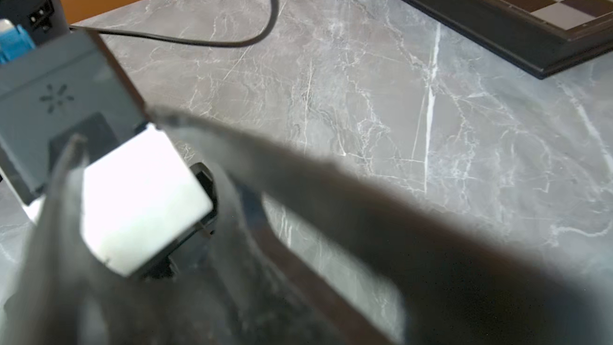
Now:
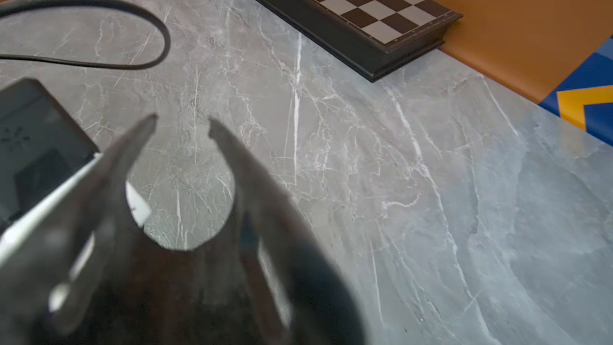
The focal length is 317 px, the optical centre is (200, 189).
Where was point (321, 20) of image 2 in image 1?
[471, 5]
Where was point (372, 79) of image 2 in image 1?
[541, 76]
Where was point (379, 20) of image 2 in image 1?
[558, 2]
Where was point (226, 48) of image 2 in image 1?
[346, 40]
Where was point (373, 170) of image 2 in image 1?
[537, 185]
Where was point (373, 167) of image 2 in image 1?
[538, 182]
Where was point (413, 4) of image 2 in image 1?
out of view
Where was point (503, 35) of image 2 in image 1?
out of view
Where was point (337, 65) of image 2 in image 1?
[489, 59]
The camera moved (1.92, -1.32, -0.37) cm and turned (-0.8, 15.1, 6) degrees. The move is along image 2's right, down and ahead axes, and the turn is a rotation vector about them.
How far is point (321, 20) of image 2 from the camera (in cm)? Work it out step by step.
Match in image 1: (471, 5)
Lens distortion: small, but non-square pixels can throw off triangulation
Depth ≈ 42.3 cm
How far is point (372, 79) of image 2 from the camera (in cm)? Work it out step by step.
Match in image 1: (541, 76)
Lens distortion: small, but non-square pixels can throw off triangulation
Depth ≈ 39.3 cm
